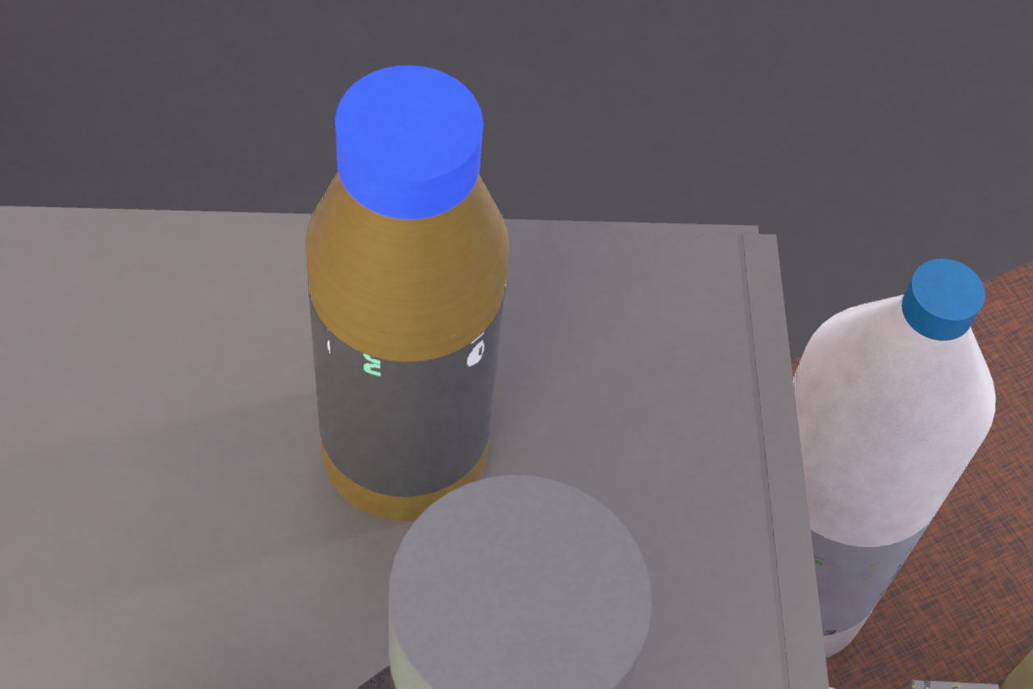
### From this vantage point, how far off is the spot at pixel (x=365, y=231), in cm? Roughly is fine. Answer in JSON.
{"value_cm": 35}

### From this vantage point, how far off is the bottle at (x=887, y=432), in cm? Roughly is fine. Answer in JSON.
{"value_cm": 71}

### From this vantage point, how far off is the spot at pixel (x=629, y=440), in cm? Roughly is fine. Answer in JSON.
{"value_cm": 46}

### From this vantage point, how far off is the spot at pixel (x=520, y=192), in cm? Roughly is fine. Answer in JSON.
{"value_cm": 182}

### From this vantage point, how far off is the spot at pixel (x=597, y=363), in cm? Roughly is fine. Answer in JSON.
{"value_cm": 47}

